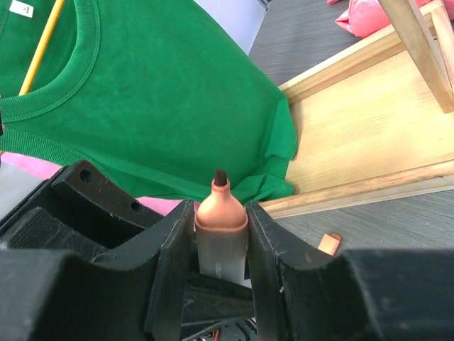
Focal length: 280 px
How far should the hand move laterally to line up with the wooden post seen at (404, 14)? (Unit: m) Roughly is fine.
0.15 metres right

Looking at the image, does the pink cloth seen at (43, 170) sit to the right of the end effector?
no

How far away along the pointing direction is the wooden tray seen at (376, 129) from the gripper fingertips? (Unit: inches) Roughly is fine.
9 inches

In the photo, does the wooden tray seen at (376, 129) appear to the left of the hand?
no

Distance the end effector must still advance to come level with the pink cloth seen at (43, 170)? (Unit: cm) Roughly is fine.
18 centimetres

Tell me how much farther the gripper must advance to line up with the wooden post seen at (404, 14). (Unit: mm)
165 millimetres

